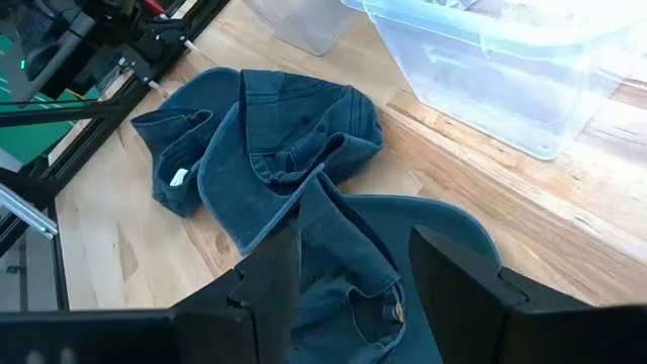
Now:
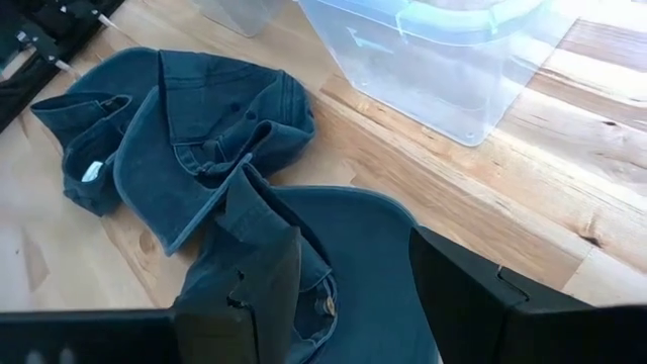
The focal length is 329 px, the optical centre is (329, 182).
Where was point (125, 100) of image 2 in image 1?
[207, 114]
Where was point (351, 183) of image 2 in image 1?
[418, 194]
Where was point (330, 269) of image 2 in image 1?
[398, 276]
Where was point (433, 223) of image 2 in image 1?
[503, 236]
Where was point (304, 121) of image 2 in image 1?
[372, 134]
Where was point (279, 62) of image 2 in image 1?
[346, 78]
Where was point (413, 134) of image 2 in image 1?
[483, 147]
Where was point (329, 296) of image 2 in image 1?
[397, 303]
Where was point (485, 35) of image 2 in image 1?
[571, 50]
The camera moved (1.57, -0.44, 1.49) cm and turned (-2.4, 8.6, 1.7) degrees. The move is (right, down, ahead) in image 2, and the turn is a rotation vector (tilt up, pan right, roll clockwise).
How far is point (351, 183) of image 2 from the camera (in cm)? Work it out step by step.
Same point in image 1: (418, 194)
Lens distortion: small
Without the rotation = (418, 194) rotated by (2.4, -8.6, -1.7) degrees = (367, 178)
Shift in x = 367 - 351 = 16 px
Pixels from centre = 367 - 329 = 38 px
Depth = (focal length * move right - pixels from centre * move ahead) / shift = (329 * 1.57 - 38 * 1.49) / 16 = (516.53 - 56.62) / 16 = 459.91 / 16 = 28.7 cm
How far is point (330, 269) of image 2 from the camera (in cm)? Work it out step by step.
Same point in image 1: (398, 276)
Lens distortion: small
Without the rotation = (398, 276) rotated by (2.4, -8.6, -1.7) degrees = (350, 258)
Shift in x = 350 - 330 = 20 px
Pixels from centre = 350 - 329 = 21 px
Depth = (focal length * move right - pixels from centre * move ahead) / shift = (329 * 1.57 - 21 * 1.49) / 20 = (516.53 - 31.29) / 20 = 485.24 / 20 = 24.3 cm
